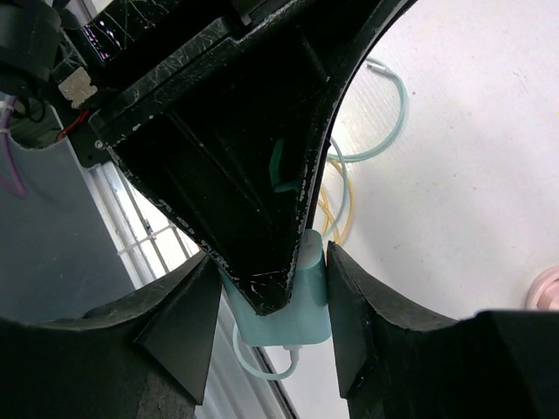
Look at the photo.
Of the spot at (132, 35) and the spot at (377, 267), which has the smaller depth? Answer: For the spot at (132, 35) versus the spot at (377, 267), closer to the camera is the spot at (132, 35).
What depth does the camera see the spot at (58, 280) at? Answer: The spot at (58, 280) sits 400 mm from the camera.
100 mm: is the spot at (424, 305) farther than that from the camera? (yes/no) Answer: Yes.
